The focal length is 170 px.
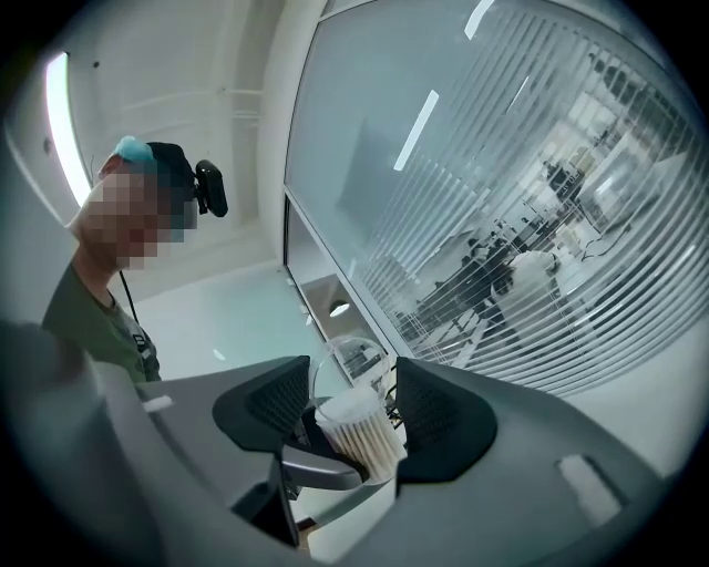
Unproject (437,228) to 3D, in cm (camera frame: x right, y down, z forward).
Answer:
(19.9, -12.7, 38.5)

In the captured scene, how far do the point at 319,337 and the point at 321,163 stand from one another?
1343 mm

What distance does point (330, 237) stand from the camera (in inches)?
31.07

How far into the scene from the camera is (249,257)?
1.796m

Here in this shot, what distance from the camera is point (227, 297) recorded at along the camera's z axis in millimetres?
1394

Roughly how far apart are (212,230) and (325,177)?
217.5cm

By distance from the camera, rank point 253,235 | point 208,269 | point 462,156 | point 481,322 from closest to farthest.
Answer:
1. point 462,156
2. point 481,322
3. point 208,269
4. point 253,235

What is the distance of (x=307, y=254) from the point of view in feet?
4.648

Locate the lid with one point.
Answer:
(352, 360)

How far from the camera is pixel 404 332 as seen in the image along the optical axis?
588mm

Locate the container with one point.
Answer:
[360, 437]

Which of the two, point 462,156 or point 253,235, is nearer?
point 462,156

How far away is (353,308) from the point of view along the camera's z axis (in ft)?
7.374

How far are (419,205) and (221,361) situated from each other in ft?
5.623

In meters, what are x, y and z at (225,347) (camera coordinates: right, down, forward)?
(-1.130, 0.581, 1.165)

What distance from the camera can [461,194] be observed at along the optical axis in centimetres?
30.8

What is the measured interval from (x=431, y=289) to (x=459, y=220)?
201 millimetres

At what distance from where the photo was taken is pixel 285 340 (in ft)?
4.485

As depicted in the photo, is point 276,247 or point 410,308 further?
point 276,247
